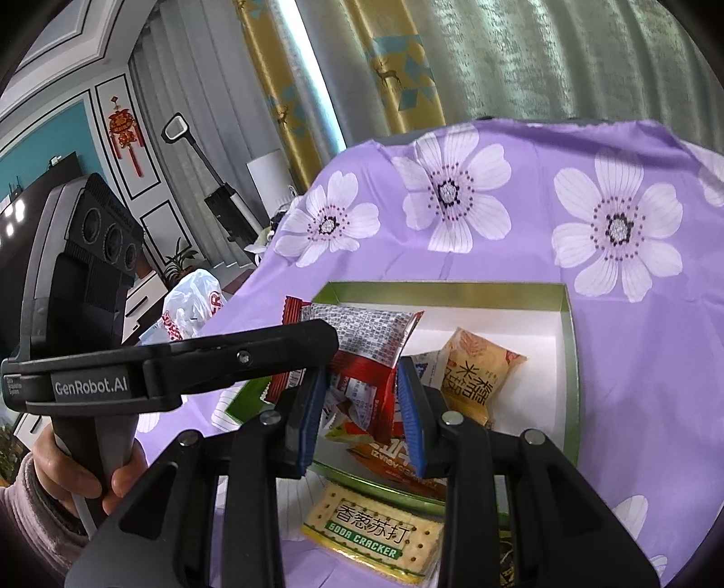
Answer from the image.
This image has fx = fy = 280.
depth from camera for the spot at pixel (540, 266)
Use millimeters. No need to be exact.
348 mm
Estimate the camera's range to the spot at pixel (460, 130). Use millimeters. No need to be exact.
397 mm
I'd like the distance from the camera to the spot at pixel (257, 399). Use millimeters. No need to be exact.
240 mm
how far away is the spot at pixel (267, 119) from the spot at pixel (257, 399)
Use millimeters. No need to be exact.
1299 mm
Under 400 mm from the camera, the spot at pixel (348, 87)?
nope
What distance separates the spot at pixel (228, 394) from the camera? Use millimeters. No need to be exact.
318 mm
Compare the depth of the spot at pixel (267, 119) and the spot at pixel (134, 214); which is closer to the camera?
the spot at pixel (267, 119)
